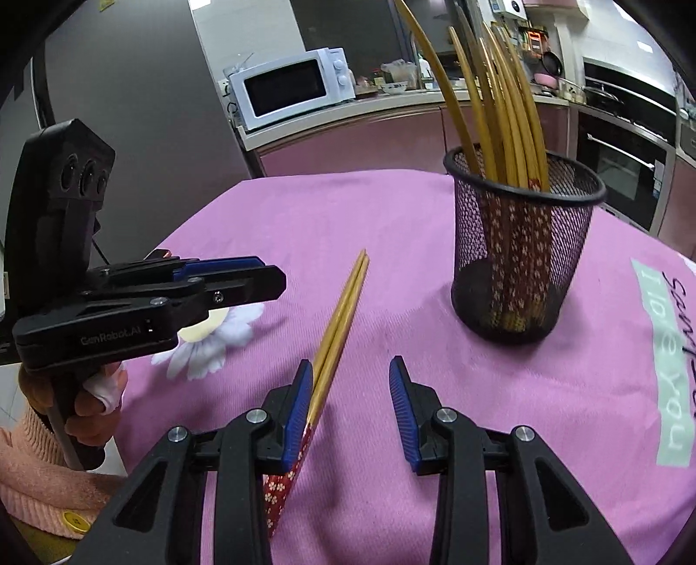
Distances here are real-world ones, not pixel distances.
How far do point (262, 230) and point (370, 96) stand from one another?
3.323 feet

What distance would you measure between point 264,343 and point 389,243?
130mm

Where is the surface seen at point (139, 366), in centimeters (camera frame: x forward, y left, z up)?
(18.8, 19.5, -6.0)

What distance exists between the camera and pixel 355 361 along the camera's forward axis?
152 millimetres

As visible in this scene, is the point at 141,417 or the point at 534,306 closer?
the point at 534,306

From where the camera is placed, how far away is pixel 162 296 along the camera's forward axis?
0.334 feet

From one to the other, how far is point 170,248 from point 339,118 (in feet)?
1.990

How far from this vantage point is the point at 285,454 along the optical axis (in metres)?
0.066

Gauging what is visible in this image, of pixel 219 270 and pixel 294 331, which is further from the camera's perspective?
pixel 294 331

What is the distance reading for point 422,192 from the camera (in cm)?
27.7

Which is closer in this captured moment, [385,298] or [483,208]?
[483,208]

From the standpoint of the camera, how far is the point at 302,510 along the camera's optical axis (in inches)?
3.81

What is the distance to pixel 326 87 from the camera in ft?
2.321

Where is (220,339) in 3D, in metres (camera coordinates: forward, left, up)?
(0.188, 0.099, -0.029)

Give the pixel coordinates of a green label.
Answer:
[670,361]

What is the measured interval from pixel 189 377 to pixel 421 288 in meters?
0.181

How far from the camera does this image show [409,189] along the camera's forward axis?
0.939 feet

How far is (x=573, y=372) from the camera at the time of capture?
0.107 metres
